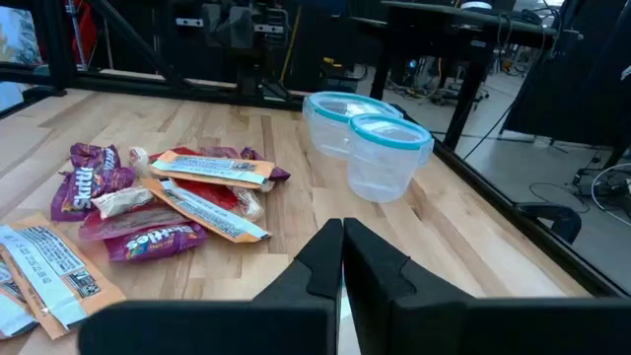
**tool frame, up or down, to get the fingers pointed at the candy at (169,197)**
Down

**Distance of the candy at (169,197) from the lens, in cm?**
34.7 cm

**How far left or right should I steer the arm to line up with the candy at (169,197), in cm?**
Left 16.6 cm

